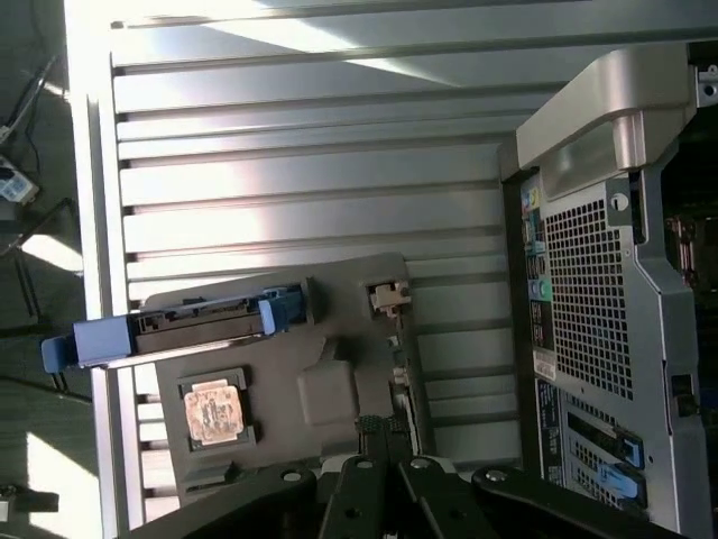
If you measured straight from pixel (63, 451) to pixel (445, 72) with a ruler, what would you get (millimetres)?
about 1373 mm
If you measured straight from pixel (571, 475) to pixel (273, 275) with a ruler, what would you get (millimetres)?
about 288 mm
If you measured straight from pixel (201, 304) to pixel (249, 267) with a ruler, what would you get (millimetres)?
about 149 mm
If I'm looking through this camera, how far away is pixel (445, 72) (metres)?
about 0.376 m
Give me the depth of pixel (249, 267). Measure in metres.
about 0.373 m
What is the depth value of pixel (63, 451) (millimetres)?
about 1197 mm
